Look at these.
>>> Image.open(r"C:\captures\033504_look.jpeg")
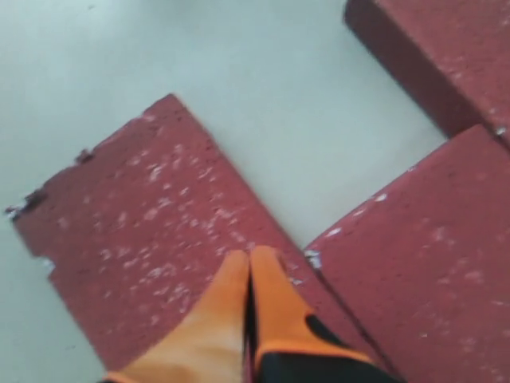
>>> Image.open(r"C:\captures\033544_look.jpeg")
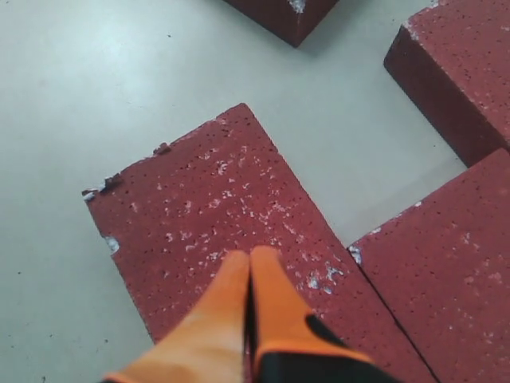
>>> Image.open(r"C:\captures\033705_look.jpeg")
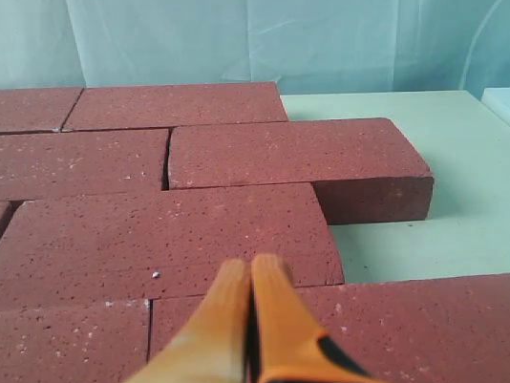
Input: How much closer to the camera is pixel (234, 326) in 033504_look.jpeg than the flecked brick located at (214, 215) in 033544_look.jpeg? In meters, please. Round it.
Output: 0.16 metres
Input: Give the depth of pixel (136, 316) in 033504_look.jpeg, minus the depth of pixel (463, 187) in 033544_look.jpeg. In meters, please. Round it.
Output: -0.03 metres
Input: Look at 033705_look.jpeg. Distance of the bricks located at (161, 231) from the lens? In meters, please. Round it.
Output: 0.35 metres
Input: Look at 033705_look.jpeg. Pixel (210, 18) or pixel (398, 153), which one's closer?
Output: pixel (398, 153)
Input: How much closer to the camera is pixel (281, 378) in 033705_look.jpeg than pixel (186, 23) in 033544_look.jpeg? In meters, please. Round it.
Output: 0.27 metres
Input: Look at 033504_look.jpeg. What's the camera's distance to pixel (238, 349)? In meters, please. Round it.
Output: 0.07 metres
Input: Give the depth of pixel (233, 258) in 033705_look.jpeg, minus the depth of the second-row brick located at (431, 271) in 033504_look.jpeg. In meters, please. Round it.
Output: 0.14 metres
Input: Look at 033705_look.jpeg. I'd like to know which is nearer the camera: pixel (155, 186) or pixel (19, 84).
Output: pixel (155, 186)
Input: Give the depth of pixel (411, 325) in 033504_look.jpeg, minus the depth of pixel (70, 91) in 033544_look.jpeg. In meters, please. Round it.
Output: -0.13 metres
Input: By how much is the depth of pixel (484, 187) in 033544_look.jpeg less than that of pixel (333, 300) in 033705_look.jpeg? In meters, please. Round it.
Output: 0.06 metres
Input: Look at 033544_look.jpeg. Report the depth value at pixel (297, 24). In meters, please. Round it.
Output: 0.30 metres
